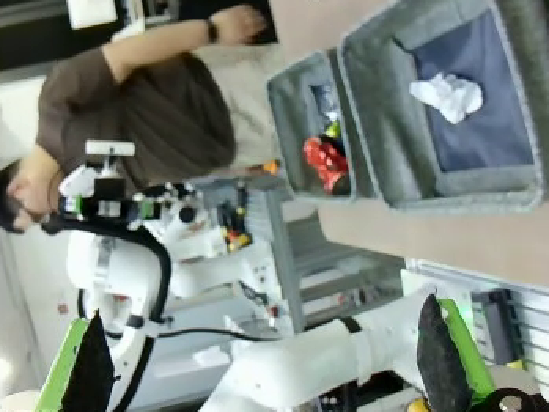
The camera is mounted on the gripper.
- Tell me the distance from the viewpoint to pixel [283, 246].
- 2048 millimetres
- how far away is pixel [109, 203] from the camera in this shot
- 846 millimetres
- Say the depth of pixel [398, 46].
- 682 millimetres
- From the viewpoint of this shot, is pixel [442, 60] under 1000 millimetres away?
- yes
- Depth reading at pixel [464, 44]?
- 576 millimetres
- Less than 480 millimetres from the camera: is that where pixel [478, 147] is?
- no
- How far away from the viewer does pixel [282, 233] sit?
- 2060 millimetres
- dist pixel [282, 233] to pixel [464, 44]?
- 1519 millimetres
